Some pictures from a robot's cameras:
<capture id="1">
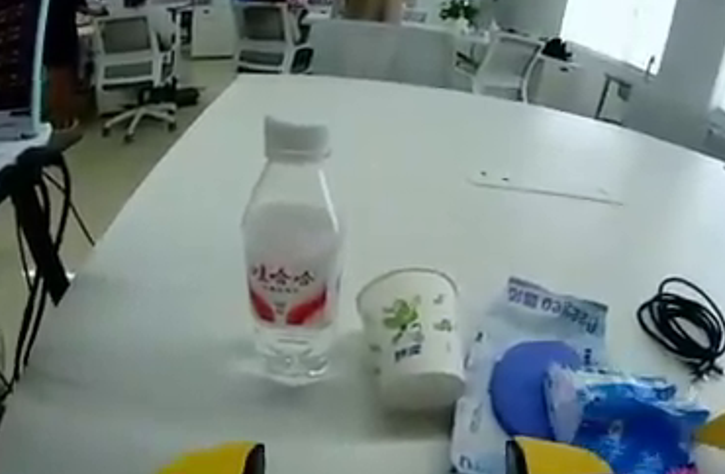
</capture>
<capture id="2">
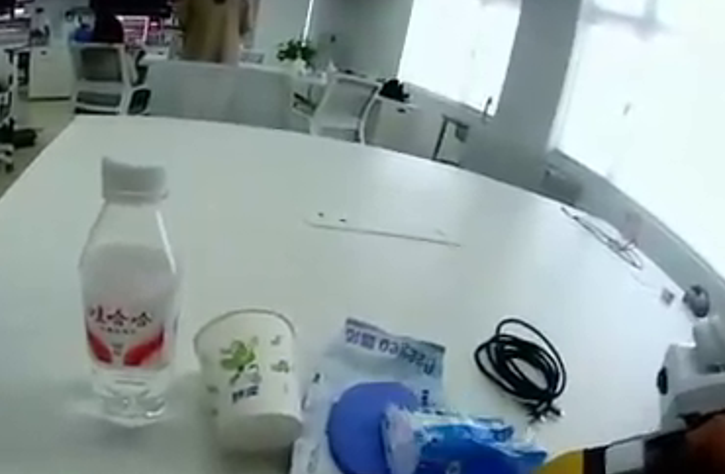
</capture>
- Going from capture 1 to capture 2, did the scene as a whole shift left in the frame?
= yes
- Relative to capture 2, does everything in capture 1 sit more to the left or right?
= right
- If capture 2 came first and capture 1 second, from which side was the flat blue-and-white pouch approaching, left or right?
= left
